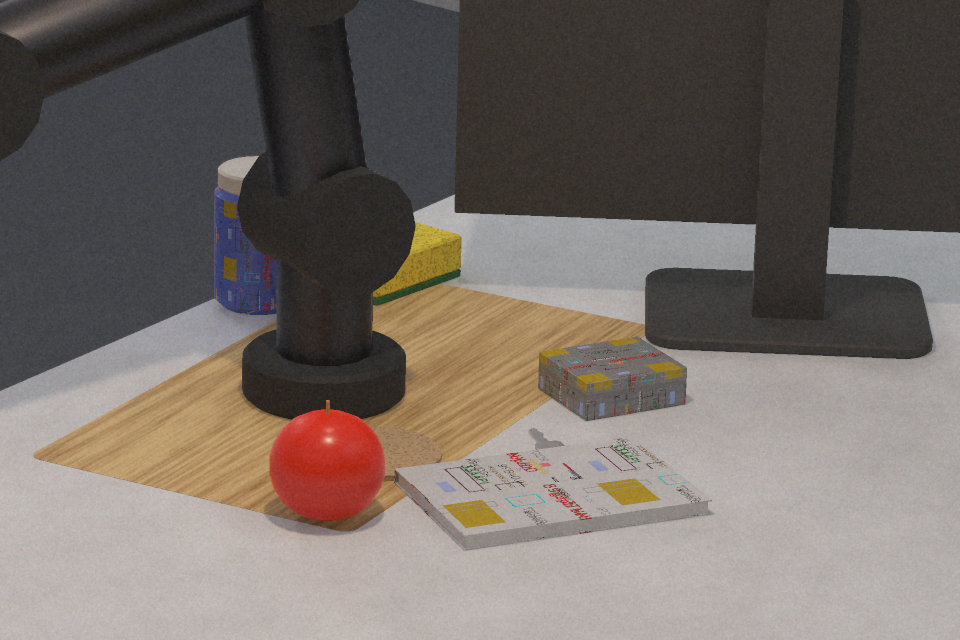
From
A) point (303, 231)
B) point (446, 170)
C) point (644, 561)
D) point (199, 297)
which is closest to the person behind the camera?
point (644, 561)

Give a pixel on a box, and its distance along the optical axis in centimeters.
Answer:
[612, 378], 245.1 centimeters

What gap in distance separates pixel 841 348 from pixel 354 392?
0.399 m

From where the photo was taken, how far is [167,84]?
6725mm

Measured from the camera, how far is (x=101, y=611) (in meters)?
2.123

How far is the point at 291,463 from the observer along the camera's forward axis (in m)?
2.234

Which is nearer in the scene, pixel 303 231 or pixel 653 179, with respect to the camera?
pixel 303 231

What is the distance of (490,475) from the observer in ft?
7.616

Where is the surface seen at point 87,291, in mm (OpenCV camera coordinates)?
(-638, -46, 5551)

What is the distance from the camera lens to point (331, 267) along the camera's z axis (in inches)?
94.42

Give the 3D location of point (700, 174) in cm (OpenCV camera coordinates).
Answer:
(17.0, -11.2, 263.4)

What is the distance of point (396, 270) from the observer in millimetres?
2429

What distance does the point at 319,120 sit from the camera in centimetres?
237.6

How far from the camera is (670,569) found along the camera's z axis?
86.91 inches

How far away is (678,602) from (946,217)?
59.1 centimetres

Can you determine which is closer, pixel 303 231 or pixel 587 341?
pixel 303 231

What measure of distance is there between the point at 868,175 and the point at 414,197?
11.392 ft

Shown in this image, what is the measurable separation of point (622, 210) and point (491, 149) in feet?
0.369
